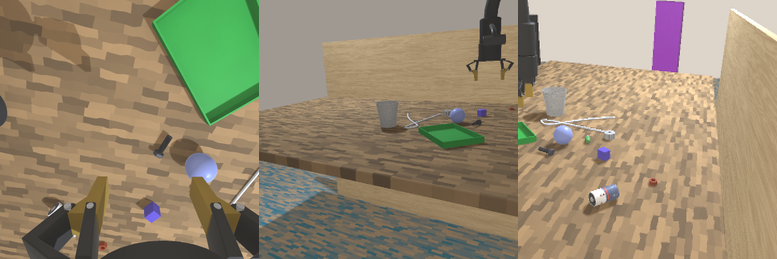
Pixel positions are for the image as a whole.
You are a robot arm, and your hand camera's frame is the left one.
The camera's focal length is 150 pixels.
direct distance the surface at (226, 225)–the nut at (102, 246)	42 centimeters
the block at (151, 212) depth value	33 centimeters
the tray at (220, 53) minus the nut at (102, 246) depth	-16 centimeters
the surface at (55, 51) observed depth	26 centimeters
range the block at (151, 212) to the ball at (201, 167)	16 centimeters
